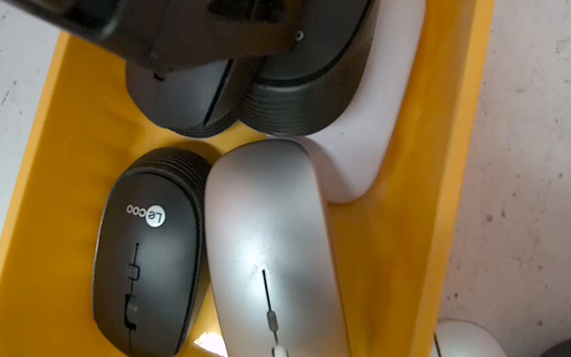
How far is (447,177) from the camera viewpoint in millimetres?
125

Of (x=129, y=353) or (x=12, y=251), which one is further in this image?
(x=129, y=353)

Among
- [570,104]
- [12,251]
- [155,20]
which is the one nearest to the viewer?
[155,20]

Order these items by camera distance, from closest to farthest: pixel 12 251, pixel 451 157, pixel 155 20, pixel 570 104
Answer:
1. pixel 155 20
2. pixel 451 157
3. pixel 12 251
4. pixel 570 104

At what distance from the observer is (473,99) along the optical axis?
0.415ft

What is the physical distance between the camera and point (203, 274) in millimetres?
185

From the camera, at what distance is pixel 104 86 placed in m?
0.184

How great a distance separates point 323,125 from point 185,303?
100 mm

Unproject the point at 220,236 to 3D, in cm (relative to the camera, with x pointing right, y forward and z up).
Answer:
(-2.9, 17.0, -2.4)

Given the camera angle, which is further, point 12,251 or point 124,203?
point 124,203

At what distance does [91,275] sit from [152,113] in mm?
96

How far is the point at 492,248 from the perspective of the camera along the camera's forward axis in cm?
18.1

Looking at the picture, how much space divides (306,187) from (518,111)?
0.110m

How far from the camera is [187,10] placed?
79 millimetres

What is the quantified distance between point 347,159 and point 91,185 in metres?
0.126

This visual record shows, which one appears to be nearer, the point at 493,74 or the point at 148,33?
the point at 148,33

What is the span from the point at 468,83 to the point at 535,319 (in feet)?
0.362

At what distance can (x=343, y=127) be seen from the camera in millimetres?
175

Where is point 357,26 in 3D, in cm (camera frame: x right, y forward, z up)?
(2.7, 14.5, 5.4)

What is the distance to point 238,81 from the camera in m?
0.143

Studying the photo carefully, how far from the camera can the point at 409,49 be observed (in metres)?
0.175

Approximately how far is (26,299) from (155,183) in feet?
0.230

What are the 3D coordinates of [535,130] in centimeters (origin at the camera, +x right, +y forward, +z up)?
(11.7, 18.4, 2.1)
